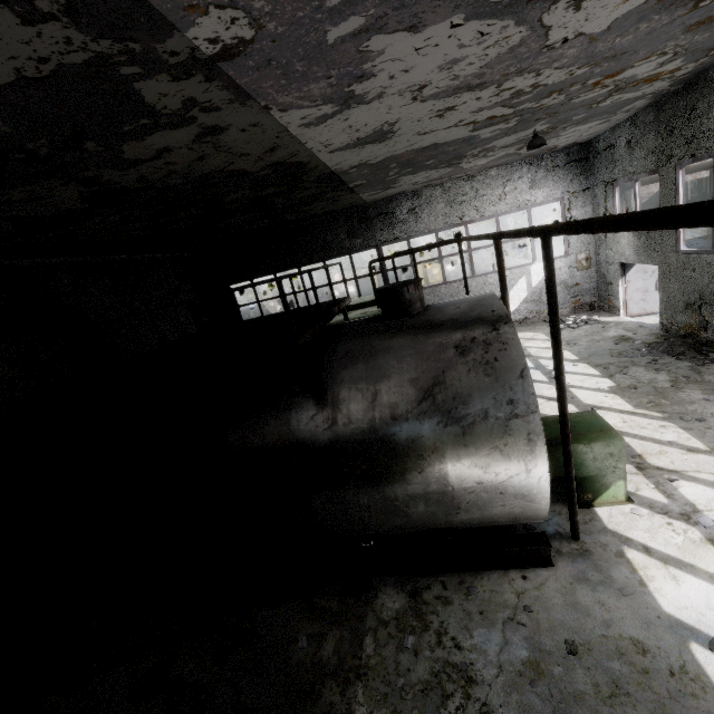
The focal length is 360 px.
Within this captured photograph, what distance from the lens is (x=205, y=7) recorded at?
2893 millimetres

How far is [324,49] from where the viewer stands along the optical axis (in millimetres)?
3855

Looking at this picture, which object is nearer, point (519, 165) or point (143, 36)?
point (143, 36)

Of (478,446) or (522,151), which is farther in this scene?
(522,151)

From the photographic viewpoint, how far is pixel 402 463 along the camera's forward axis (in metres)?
4.51

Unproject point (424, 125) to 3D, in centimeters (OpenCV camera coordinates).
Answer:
(137, -468, 722)

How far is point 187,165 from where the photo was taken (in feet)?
20.2

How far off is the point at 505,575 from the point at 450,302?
401cm

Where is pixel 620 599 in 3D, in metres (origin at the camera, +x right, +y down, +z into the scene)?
(3.25, 2.99, 4.40)

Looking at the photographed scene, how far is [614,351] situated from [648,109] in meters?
7.22

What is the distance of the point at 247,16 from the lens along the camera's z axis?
122 inches

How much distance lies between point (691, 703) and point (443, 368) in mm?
3937

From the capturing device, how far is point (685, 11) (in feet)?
16.8

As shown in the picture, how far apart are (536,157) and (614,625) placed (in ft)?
52.6

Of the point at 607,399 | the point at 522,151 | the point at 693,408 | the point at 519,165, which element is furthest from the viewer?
the point at 519,165

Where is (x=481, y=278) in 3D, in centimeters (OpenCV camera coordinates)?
(569, -360, 1634)

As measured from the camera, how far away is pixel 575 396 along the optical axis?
30.5 ft

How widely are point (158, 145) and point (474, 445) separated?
598 cm

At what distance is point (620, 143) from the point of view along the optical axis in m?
12.2

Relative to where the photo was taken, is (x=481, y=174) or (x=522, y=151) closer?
(x=522, y=151)

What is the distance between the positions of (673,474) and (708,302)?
660 centimetres

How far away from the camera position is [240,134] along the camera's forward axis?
5449 millimetres

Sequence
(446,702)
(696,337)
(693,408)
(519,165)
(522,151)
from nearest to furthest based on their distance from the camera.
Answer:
(446,702), (693,408), (696,337), (522,151), (519,165)
